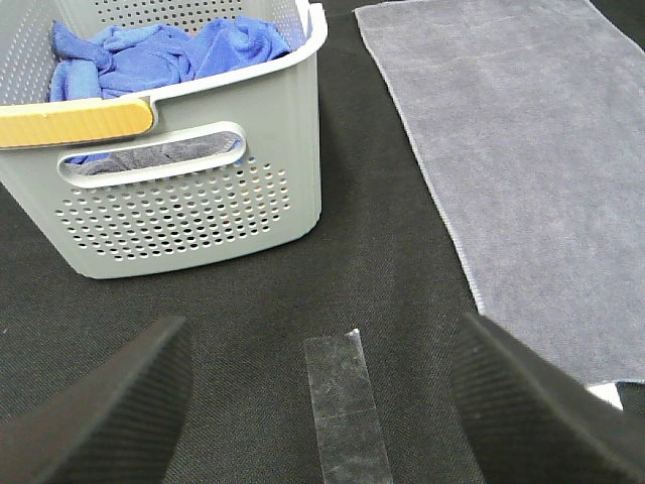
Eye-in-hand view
1. Along the viewing direction, how far away is the towel at (524,171)? (Unit: centimeters) Digits only.
49.5
2. How far does the bright blue cloth at (162,51) lie from the point of view of this shot? (Unit: centimeters) Digits only.
54.6
3. For the log: distance between the bright blue cloth at (162,51) and the towel at (524,171)? (Unit: centimeters) Digits only.
40.1
